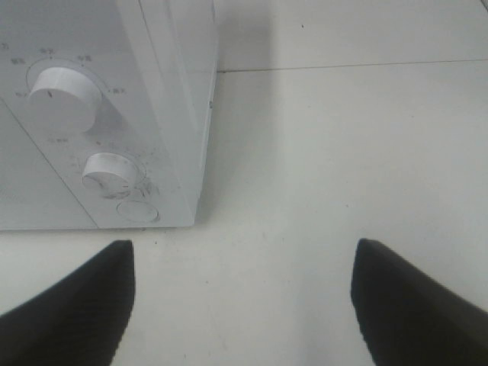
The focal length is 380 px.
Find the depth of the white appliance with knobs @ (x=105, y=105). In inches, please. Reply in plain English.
It's about 9.5 inches away.
